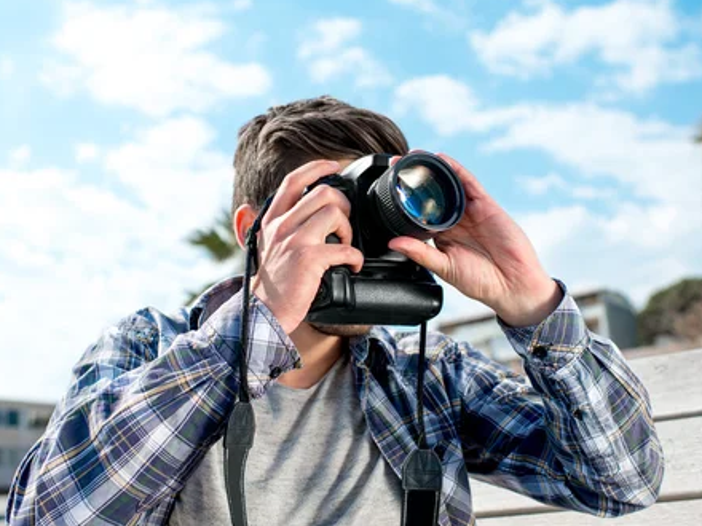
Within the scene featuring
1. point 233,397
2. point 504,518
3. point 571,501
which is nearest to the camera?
point 233,397

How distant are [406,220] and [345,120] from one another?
0.33 meters

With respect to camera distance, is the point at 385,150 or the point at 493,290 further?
the point at 385,150

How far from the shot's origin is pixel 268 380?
1067mm

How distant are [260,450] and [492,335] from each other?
1272 cm

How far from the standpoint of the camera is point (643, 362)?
66.0 inches

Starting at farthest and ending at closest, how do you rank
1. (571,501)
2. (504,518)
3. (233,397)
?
(504,518) → (571,501) → (233,397)

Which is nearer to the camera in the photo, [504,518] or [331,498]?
[331,498]

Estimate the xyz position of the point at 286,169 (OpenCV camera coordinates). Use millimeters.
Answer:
(-108, -156, 1341)

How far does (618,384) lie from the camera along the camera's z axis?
1.16 m

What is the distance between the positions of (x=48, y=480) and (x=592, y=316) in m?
17.0

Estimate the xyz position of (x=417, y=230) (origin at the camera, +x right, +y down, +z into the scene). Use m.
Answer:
(0.09, -0.05, 1.10)

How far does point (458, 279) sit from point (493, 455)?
355 mm

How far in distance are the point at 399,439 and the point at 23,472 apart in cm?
53

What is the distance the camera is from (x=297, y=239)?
1.06 meters

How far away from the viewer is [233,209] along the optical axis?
1.44 meters

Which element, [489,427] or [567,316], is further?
[489,427]

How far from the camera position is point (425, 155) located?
1083mm

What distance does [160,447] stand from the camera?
1036 millimetres

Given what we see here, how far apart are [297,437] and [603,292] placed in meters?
16.9

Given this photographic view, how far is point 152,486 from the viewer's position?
3.43ft

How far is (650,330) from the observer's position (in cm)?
1885

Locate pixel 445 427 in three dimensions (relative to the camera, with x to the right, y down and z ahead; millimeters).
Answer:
(155, 270, 1306)
